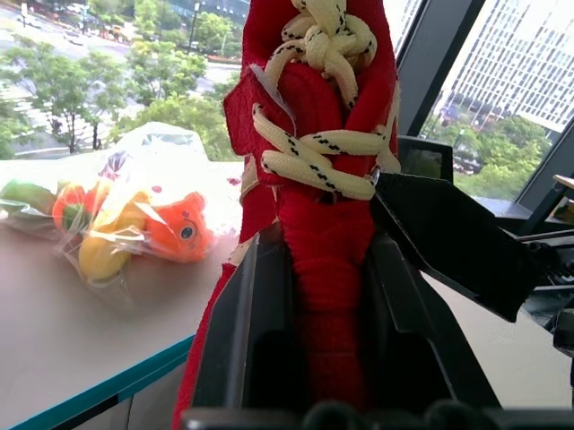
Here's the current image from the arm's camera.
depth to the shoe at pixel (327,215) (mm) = 75
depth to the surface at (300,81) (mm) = 82
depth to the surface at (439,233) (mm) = 109
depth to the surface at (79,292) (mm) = 321
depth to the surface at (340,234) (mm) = 74
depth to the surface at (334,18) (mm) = 82
